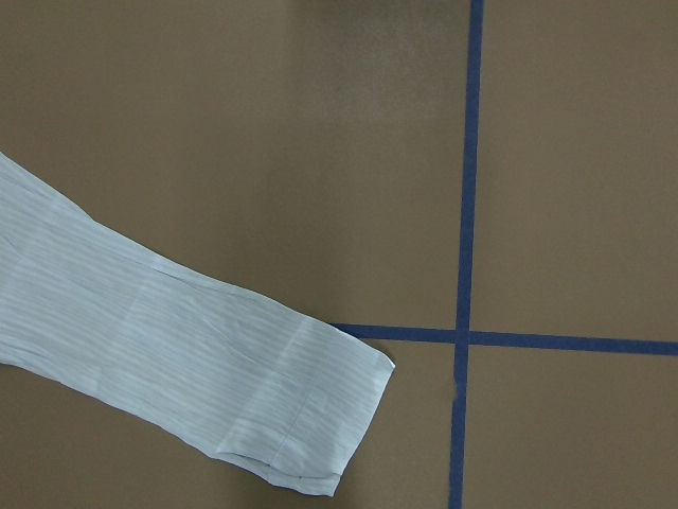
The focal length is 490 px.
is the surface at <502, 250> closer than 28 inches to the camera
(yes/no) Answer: Yes.
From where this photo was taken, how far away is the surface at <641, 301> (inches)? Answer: Its depth is about 13.9 inches.
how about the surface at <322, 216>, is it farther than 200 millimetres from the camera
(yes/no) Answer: Yes.
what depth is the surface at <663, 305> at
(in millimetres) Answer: Roughly 352 millimetres.
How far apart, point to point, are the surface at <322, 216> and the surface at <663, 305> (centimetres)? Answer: roughly 25.6 centimetres
